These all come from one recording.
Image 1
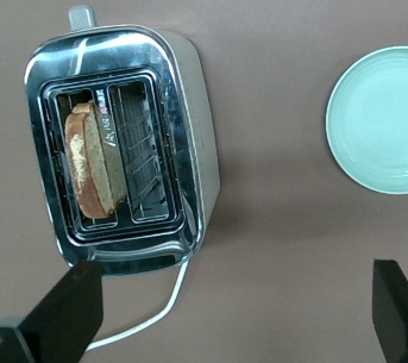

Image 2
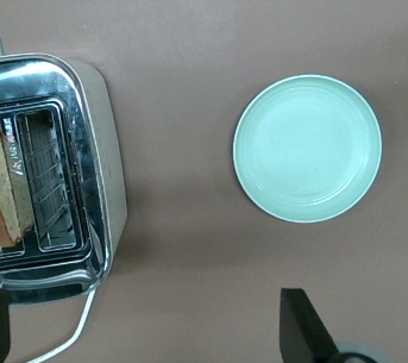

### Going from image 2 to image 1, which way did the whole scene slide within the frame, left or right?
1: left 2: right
2

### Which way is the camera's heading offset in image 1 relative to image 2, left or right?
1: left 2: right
1

